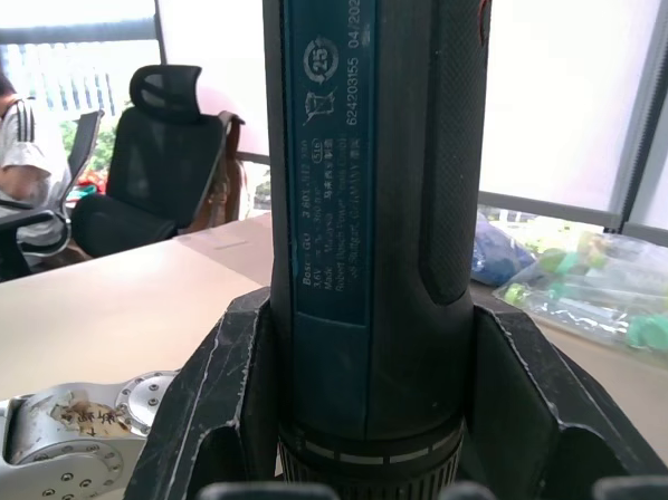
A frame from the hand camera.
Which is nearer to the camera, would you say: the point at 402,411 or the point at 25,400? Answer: point at 402,411
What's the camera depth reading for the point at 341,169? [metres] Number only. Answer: 0.064
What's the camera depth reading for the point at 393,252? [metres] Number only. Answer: 0.065
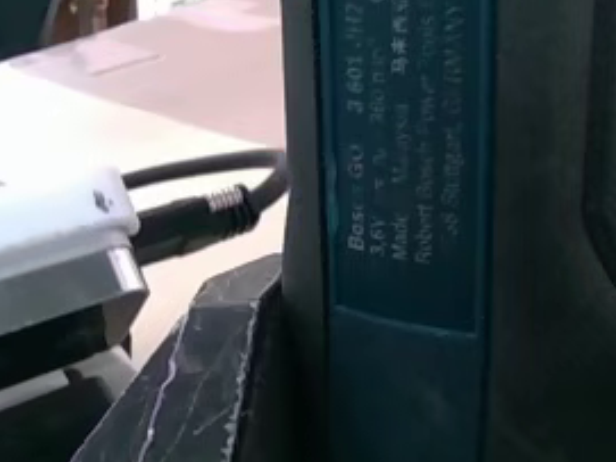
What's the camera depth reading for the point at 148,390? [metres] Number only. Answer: 0.071
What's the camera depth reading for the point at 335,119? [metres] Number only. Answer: 0.070
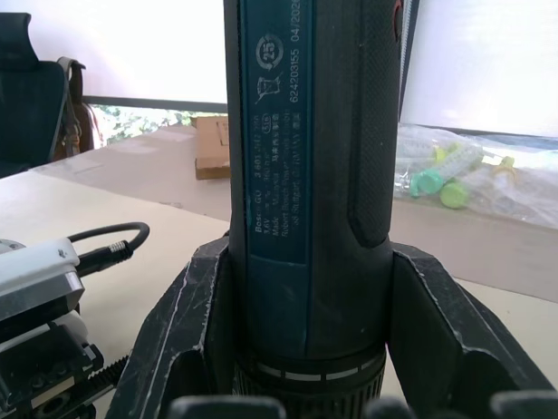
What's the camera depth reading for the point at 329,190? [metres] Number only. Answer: 0.065
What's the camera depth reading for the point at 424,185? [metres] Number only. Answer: 0.495
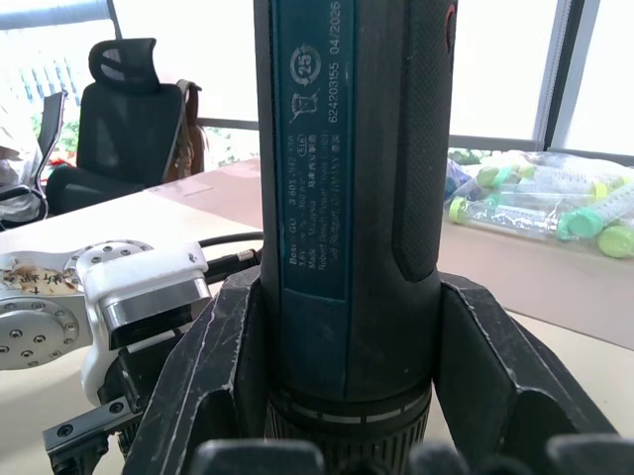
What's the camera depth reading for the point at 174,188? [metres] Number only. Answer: 0.778
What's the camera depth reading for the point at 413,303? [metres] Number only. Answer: 0.072
